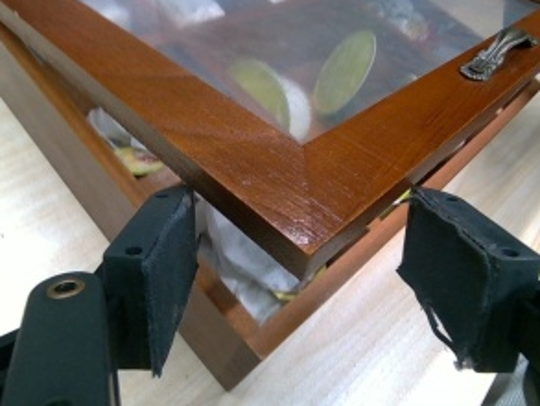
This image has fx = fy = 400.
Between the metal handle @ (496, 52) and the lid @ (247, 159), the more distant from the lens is the metal handle.
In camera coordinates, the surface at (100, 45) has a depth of 11.0 cm.
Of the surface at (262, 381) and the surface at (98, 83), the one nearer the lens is the surface at (98, 83).
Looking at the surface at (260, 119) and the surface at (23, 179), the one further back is the surface at (23, 179).
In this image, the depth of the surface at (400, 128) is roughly 9.8 cm.
